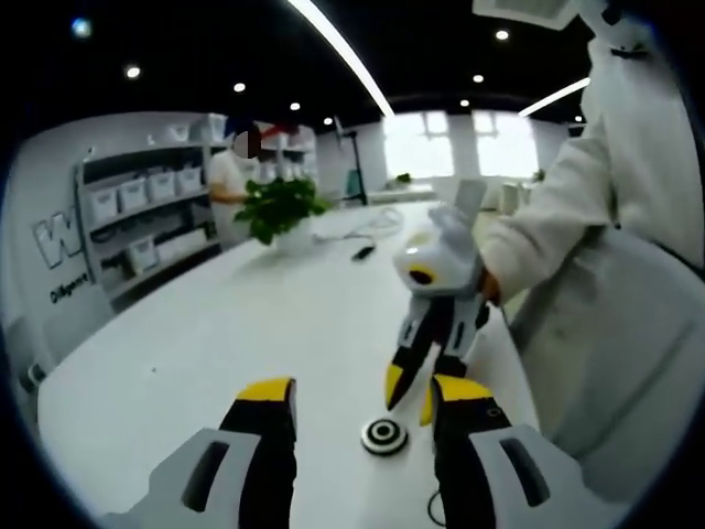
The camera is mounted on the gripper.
| camera depth of pixel (303, 287) | 56.0 cm. |
| closest between pixel (224, 357) and pixel (414, 463) | Pixel (414, 463). |
| pixel (408, 125) vs pixel (280, 155) nearer camera | Pixel (280, 155). |
| distant one of pixel (545, 299), pixel (391, 170) | Pixel (391, 170). |
| pixel (280, 155) to pixel (408, 125) straight line | 291.7 cm. |
